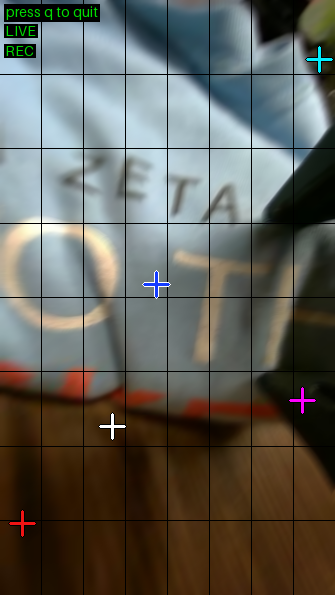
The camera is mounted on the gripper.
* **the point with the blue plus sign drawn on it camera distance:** 11 centimeters
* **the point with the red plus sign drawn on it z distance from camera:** 8 centimeters
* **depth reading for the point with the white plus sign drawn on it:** 11 centimeters
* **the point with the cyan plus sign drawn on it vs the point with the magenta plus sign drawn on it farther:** the point with the cyan plus sign drawn on it
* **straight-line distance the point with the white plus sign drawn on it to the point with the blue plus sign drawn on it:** 5 centimeters
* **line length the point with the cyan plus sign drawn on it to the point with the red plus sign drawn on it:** 51 centimeters
